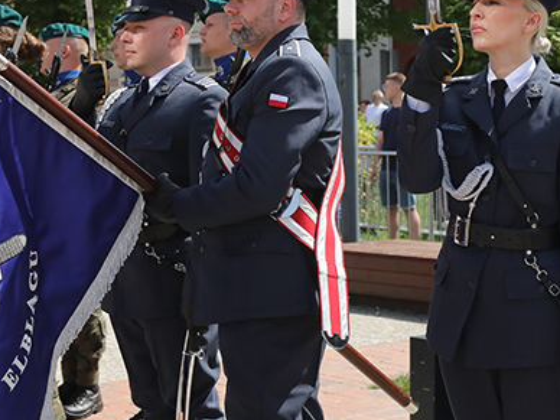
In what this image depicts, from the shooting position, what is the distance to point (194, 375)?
15.2 feet

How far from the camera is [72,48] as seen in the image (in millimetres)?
7603

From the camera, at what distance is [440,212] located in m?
12.6

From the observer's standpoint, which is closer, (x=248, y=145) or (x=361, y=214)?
(x=248, y=145)

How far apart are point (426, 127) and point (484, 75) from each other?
32cm

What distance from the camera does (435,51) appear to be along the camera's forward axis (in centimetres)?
346

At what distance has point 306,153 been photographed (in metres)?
3.92

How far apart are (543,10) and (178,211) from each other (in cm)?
130

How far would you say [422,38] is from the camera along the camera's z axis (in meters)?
3.58

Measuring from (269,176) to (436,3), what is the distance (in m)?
0.73

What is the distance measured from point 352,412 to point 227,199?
3.63 meters

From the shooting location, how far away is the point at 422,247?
1095 cm

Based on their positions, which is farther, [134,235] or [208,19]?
[208,19]

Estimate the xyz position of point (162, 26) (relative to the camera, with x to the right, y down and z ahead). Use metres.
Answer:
(-0.46, -0.72, 4.74)

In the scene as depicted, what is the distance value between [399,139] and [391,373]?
174 inches

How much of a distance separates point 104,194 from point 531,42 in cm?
154

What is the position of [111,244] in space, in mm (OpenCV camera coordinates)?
(-587, 121, 4197)

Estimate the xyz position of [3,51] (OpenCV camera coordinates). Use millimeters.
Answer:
(-1343, -772, 5811)

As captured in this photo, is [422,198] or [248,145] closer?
[248,145]

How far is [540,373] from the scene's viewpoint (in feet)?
11.4

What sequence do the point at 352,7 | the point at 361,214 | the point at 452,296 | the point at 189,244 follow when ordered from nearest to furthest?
the point at 452,296, the point at 189,244, the point at 352,7, the point at 361,214

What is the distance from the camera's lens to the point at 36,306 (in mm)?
4054

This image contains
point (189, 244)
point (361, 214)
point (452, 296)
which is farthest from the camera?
point (361, 214)
